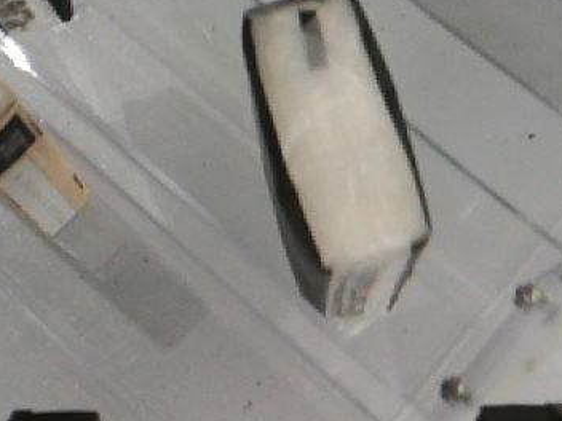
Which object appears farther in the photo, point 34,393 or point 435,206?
point 435,206

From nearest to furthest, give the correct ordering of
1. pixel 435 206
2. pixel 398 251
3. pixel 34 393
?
pixel 398 251
pixel 34 393
pixel 435 206

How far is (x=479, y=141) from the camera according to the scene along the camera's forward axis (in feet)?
1.033

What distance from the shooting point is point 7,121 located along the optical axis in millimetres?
224

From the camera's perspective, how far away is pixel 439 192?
309 millimetres

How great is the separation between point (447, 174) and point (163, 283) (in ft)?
0.389

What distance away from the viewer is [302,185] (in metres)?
0.149

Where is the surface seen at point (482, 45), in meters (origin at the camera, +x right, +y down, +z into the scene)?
(0.082, -0.067, 0.328)

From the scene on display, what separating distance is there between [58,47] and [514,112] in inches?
7.34

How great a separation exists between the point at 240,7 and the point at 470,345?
165 mm

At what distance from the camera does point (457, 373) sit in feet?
0.942

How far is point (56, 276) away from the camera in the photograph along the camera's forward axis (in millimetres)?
298

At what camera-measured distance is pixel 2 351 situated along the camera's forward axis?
0.950 feet

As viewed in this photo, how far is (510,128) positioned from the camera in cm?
31.6

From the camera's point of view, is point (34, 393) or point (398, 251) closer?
point (398, 251)

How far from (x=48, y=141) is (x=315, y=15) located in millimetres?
122

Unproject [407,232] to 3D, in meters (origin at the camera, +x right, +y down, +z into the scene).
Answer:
(0.024, 0.004, 0.147)

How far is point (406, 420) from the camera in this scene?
282 millimetres

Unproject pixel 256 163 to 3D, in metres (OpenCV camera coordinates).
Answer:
(-0.010, -0.019, 0.311)

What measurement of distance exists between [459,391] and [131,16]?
0.651ft

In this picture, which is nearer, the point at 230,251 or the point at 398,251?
the point at 398,251

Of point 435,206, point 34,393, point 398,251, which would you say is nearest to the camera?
point 398,251

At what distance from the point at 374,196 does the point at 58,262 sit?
184 mm
